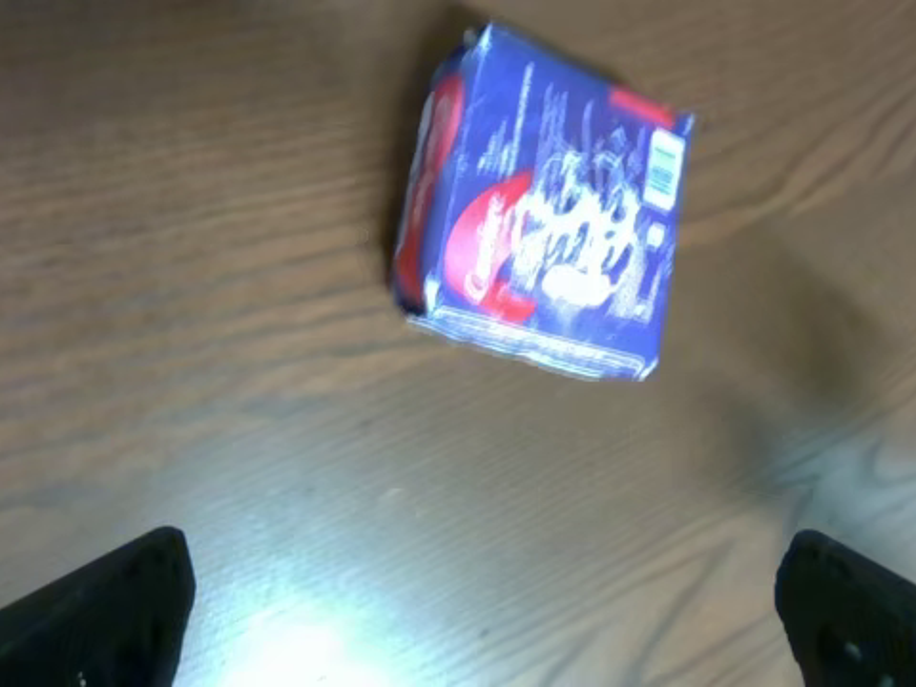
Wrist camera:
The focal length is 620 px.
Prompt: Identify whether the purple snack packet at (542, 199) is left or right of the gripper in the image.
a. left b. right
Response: b

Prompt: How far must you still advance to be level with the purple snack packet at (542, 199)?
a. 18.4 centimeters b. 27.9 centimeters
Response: a

